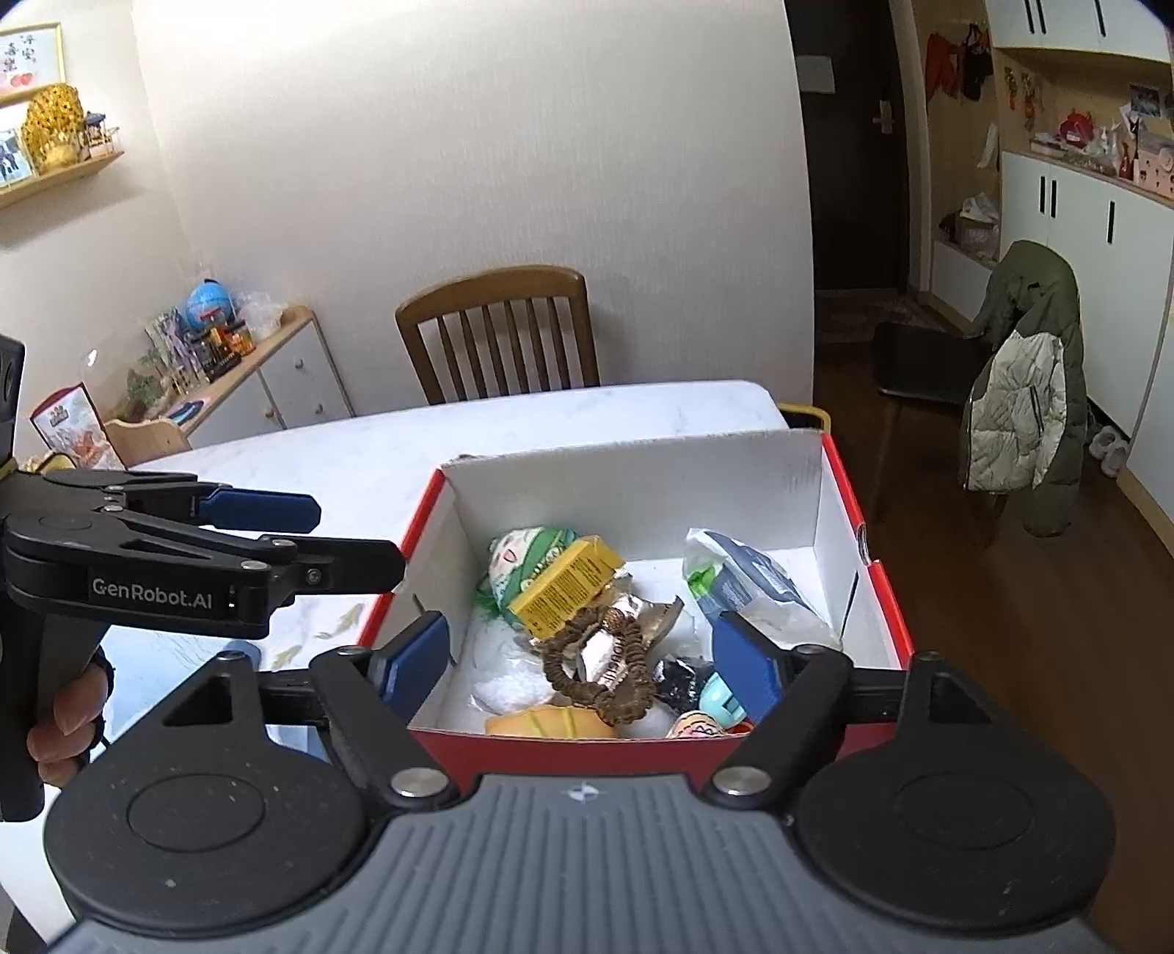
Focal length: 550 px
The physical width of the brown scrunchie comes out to 59 millimeters.
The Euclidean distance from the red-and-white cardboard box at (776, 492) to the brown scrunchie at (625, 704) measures 186 millimeters.
